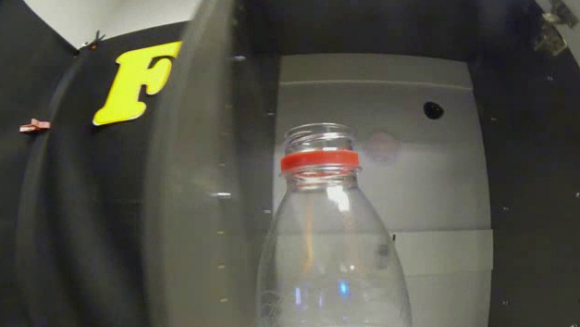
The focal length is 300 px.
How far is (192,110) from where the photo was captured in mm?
210

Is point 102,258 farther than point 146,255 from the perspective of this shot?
Yes

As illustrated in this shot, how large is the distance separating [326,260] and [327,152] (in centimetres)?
4.3

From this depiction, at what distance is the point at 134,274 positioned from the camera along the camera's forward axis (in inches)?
23.23

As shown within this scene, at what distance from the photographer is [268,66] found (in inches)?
17.79

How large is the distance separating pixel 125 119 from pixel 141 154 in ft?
0.49

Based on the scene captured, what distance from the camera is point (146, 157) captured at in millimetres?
687

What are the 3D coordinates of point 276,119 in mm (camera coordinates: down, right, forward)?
(-88, -25, 509)

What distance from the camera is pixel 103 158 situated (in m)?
0.69

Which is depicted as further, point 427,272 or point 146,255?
point 427,272

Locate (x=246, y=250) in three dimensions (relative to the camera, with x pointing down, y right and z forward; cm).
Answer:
(10.4, -4.9, 30.6)

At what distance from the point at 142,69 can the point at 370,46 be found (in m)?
0.66

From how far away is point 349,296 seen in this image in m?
0.08

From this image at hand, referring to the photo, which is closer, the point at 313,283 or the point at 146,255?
the point at 313,283

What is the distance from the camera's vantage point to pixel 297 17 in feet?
1.35

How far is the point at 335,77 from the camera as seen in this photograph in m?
0.53

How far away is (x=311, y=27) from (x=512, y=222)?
1.532 ft

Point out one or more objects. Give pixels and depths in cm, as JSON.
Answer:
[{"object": "bottle", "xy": [337, 323], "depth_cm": 8.1}]
